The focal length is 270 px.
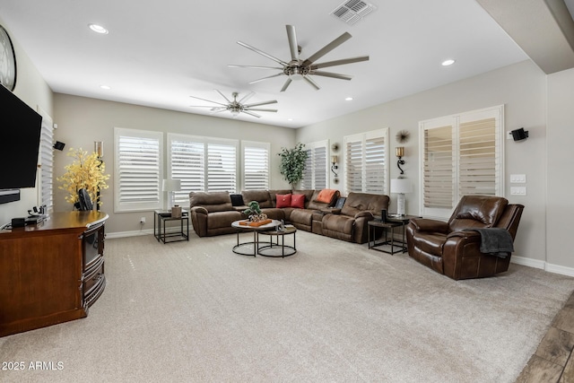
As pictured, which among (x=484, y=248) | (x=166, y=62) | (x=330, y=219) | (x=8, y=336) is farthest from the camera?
(x=330, y=219)

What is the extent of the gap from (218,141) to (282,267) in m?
4.42

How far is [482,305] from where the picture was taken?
2.66m

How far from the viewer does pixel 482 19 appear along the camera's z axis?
2.83 m

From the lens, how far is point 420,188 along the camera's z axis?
5.19 metres

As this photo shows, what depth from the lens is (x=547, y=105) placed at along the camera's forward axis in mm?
3629

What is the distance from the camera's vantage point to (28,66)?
3664mm

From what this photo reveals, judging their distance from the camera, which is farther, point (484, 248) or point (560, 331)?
point (484, 248)

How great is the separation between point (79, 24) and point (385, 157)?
5393 mm

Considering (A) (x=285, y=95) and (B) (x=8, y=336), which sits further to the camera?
(A) (x=285, y=95)

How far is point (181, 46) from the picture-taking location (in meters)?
3.42

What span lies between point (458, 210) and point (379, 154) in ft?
7.18

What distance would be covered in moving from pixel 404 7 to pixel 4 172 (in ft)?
12.9

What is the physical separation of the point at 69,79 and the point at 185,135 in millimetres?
2436

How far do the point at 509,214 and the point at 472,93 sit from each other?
2115mm

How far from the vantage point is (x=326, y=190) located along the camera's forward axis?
698cm

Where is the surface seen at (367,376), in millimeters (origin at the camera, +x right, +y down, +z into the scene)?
(502, 1154, 1680)

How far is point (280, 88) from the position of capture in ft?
16.1

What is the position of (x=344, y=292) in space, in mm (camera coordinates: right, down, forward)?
(635, 1112, 2949)

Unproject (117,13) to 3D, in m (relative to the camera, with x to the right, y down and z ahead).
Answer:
(-1.73, -1.82, 2.75)

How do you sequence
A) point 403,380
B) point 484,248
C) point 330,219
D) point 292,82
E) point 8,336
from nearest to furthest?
1. point 403,380
2. point 8,336
3. point 484,248
4. point 292,82
5. point 330,219

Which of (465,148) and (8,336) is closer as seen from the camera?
(8,336)

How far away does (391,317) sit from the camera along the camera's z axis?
7.94 ft
